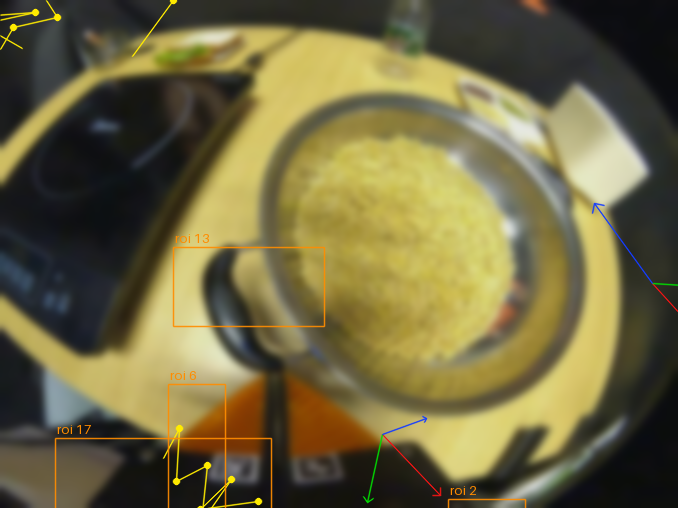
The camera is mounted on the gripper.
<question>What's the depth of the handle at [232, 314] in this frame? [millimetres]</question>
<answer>~129 mm</answer>
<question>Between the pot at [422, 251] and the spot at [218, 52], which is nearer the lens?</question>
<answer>The pot at [422, 251]</answer>
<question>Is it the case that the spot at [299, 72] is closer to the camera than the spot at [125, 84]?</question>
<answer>No</answer>
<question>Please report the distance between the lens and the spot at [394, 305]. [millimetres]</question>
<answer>~208 mm</answer>
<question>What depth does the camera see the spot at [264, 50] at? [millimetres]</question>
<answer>~345 mm</answer>
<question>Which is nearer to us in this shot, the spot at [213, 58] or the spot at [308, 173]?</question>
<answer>The spot at [308, 173]</answer>
